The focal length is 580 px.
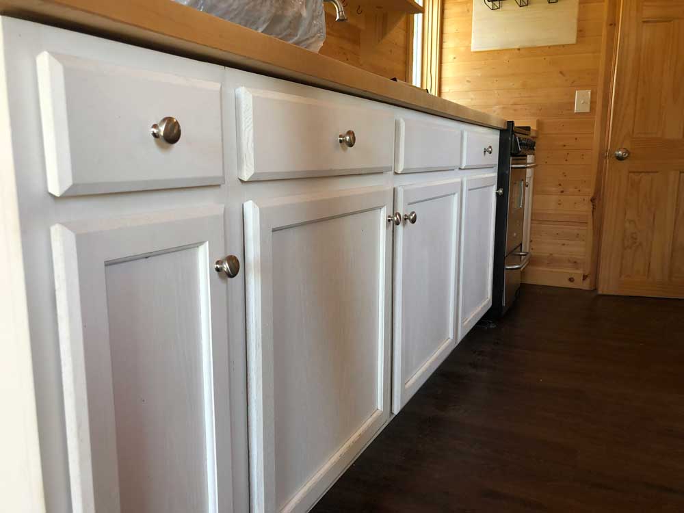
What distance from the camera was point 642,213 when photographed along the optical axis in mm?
3338

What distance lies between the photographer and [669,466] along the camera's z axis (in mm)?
1514

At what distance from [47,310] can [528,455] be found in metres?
1.37

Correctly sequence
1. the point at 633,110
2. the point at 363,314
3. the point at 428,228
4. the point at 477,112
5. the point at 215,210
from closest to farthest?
1. the point at 215,210
2. the point at 363,314
3. the point at 428,228
4. the point at 477,112
5. the point at 633,110

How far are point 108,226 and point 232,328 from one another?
271 millimetres

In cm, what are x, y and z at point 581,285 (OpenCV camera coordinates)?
(147, 18, 354)

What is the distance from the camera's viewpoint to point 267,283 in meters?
0.89

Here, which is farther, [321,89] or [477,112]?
[477,112]

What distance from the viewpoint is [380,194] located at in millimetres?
1287

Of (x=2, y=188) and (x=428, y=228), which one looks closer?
(x=2, y=188)

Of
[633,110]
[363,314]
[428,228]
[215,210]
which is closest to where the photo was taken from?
[215,210]

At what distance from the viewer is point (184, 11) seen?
674 mm

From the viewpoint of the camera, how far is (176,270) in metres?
0.72

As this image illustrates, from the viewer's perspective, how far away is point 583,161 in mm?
3441

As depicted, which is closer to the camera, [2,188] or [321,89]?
[2,188]

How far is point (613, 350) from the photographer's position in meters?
2.42

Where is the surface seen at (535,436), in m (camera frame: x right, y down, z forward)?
(0.56, 0.52, 1.67)

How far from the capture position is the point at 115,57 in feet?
2.03

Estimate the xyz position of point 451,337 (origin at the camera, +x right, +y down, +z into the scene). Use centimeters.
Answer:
(37, 28, 197)

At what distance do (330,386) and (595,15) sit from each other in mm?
3104

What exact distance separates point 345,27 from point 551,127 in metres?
1.64

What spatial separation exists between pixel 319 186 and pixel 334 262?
15 centimetres

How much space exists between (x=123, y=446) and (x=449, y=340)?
1429 millimetres
